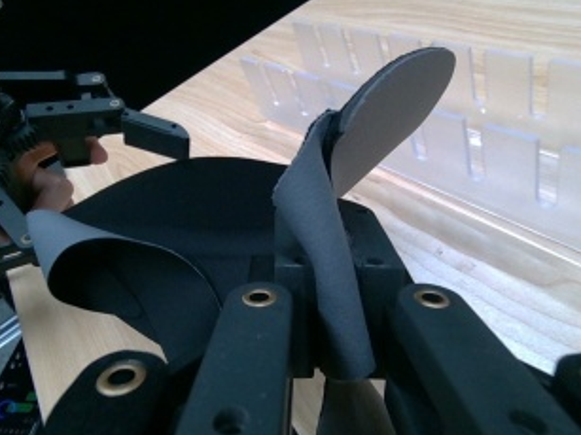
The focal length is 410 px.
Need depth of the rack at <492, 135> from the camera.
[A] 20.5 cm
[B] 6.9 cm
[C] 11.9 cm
[A] 20.5 cm
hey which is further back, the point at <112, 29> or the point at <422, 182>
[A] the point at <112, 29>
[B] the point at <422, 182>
[A] the point at <112, 29>
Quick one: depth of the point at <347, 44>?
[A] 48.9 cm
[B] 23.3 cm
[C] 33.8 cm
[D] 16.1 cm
[C] 33.8 cm
